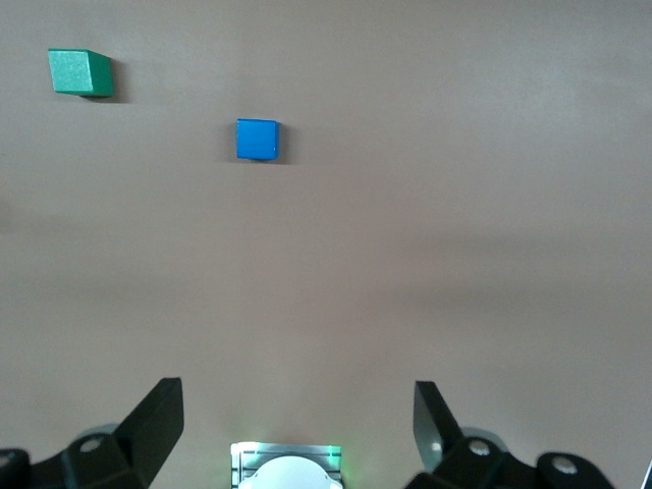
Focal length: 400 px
**Estimate the distance between the camera and pixel (540,328).
[A] 1.119 metres
[B] 0.642 metres**
[B]

**Estimate the camera's range to pixel (487,327).
[A] 0.641 metres
[B] 0.168 metres
[C] 0.328 metres**
[A]

**please estimate depth for pixel (393,303)
[A] 1.086 metres
[B] 0.361 metres
[C] 0.626 metres
[D] 1.885 metres**
[C]

**Find the depth of pixel (489,49).
[A] 1.095 metres
[B] 0.530 metres
[C] 0.762 metres**
[B]

**How far does the camera sit from pixel (279,115)?
[A] 1.551 metres
[B] 0.922 metres
[C] 0.548 metres**
[C]

**Find the depth of pixel (574,186).
[A] 0.581 metres
[B] 0.267 metres**
[A]

**Measure the straight-line distance from pixel (540,328) to pixel (279,115).
[A] 1.158 metres
[B] 0.531 metres
[C] 0.244 metres**
[B]

